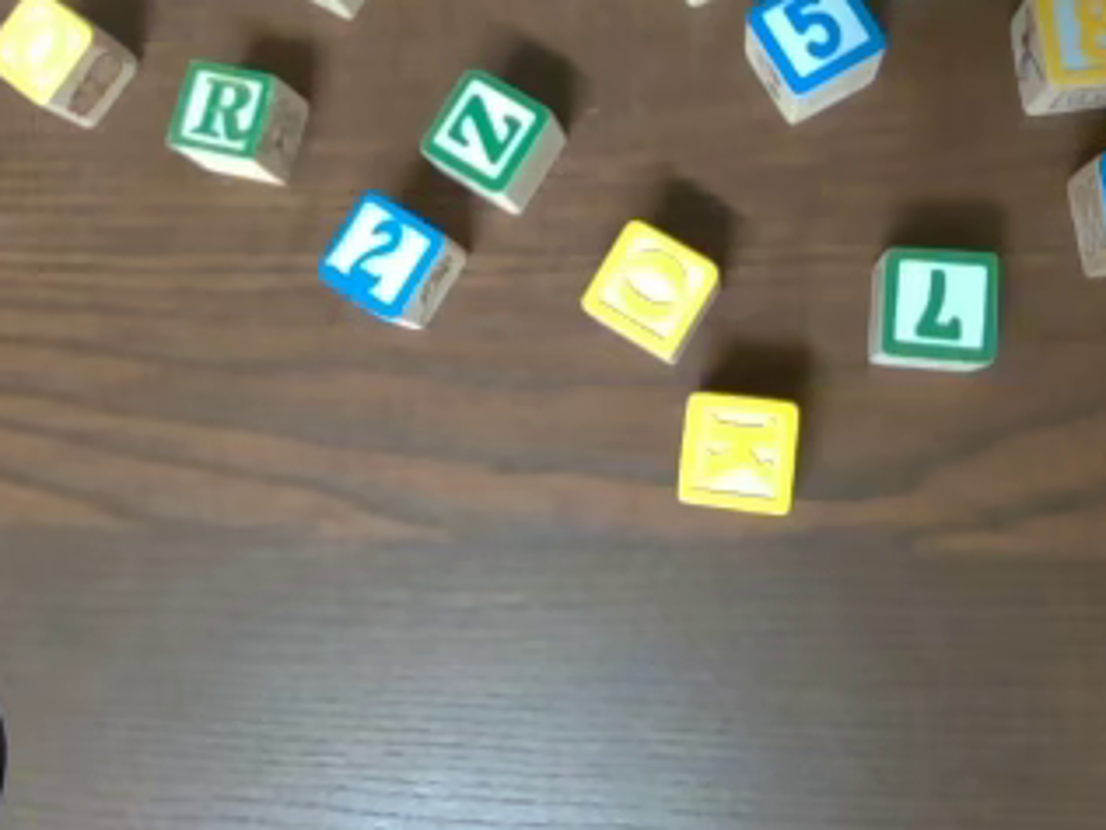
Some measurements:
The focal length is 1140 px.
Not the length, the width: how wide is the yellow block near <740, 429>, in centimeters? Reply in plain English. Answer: For the yellow block near <740, 429>, the width is 2.9 centimeters.
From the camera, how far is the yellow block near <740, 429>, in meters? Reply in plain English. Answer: The estimated depth of the yellow block near <740, 429> from the camera is 0.310 meters.
